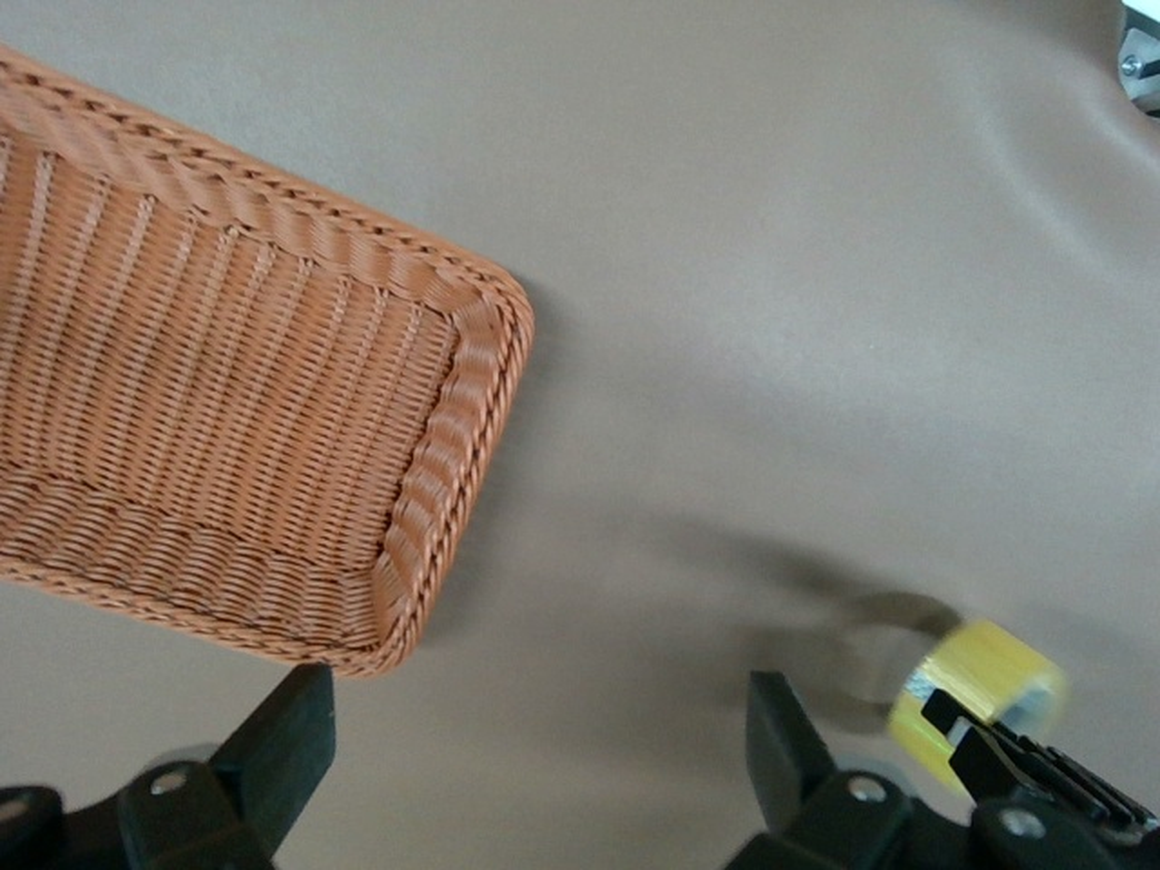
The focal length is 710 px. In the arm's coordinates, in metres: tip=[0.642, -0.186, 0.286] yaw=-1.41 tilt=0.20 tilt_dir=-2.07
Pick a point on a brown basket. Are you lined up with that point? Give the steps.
Brown basket: pixel (260, 376)
Where the gripper would land: (498, 449)
Error right in the image: about -0.135 m
Error up in the image: about 0.052 m
Image right, in the arm's axes = (cos(yaw), sin(yaw)) = (cos(-1.41), sin(-1.41)) = (0.160, -0.987)
Image up, in the arm's axes = (-sin(yaw), cos(yaw)) = (0.987, 0.160)
Move = error right * image right + error up * image up = -0.135 * (0.160, -0.987) + 0.052 * (0.987, 0.160) = (0.030, 0.142) m
New position = tip + move = (0.642, -0.186) + (0.030, 0.142) = (0.672, -0.044) m
Length of the move = sqrt(0.030^2 + 0.142^2) = 0.145 m
Lined up (within 0.02 m)? 0.145 >= 0.02, so no
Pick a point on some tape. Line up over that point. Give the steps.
Tape: pixel (985, 666)
Where the gripper would land: (498, 449)
Error right in the image: about 0.299 m
Error up in the image: about -0.141 m
Image right, in the arm's axes = (cos(yaw), sin(yaw)) = (cos(-1.41), sin(-1.41)) = (0.160, -0.987)
Image up, in the arm's axes = (-sin(yaw), cos(yaw)) = (0.987, 0.160)
Move = error right * image right + error up * image up = 0.299 * (0.160, -0.987) + (-0.141) * (0.987, 0.160) = (-0.091, -0.318) m
New position = tip + move = (0.642, -0.186) + (-0.091, -0.318) = (0.551, -0.504) m
Length of the move = sqrt((-0.091)^2 + (-0.318)^2) = 0.331 m
Lined up before moving (within 0.02 m)? 0.331 >= 0.02, so no
